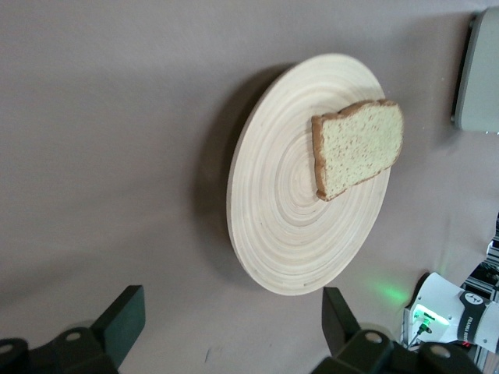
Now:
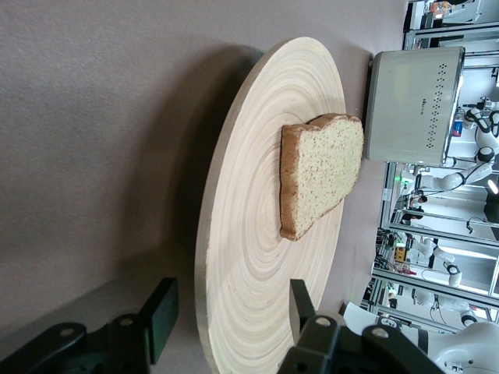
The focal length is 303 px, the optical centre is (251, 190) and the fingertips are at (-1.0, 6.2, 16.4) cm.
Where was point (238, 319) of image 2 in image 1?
[269, 245]
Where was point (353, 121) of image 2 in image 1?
[387, 106]
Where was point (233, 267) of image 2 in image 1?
[265, 212]
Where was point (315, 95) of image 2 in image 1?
[346, 89]
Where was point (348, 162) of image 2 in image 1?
[385, 140]
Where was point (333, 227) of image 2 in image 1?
[377, 194]
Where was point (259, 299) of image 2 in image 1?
[292, 238]
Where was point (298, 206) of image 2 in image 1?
[327, 176]
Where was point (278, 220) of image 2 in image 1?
[314, 185]
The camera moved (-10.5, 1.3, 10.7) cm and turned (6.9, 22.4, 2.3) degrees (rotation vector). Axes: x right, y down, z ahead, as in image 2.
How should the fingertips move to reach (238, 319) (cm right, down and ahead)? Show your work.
Same point in image 1: (269, 245)
Lens distortion: small
Without the rotation = (269, 245) rotated by (-6.9, -22.4, -2.3) degrees = (148, 290)
Disparity in x = 148 − 238 = -90 px
Pixels from centre = 148 − 251 = -103 px
Depth = (focal length × move right − pixels from centre × move ahead) / disparity = (303 × (-10.5) − (-103) × 10.7) / (-90) = (-3181.5 − (-1102.1)) / (-90) = -2079.4 / (-90) = 23.1 cm
Right of the camera = (x − centre x) × depth / focal length = (238 − 251) × 23.1 / 303 = -1.0 cm
Down from the camera = (y − centre y) × depth / focal length = (319 − 190) × 23.1 / 303 = 9.8 cm
Offset = (right, down, depth) − fingertips = (-1.0, 9.8, 23.1) − (-1.0, 6.2, 16.4) = (0.0, 3.6, 6.7) cm
Would closing now pinch that exact spot? no
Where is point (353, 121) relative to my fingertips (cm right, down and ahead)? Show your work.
Same point in image 1: (387, 106)
Lens distortion: small
Without the rotation = (387, 106) rotated by (-6.9, -22.4, -2.3) degrees = (256, 147)
Disparity in x = 256 − 353 = -97 px
Pixels from centre = 256 − 251 = 5 px
Depth = (focal length × move right − pixels from centre × move ahead) / disparity = (303 × (-10.5) − 5 × 10.7) / (-97) = (-3181.5 − 53.5) / (-97) = -3235 / (-97) = 33.4 cm
Right of the camera = (x − centre x) × depth / focal length = (353 − 251) × 33.4 / 303 = 11.2 cm
Down from the camera = (y − centre y) × depth / focal length = (121 − 190) × 33.4 / 303 = -7.6 cm
Offset = (right, down, depth) − fingertips = (11.2, -7.6, 33.4) − (-1.0, 6.2, 16.4) = (12.2, -13.8, 17.0) cm
Would closing now pinch that exact spot? no
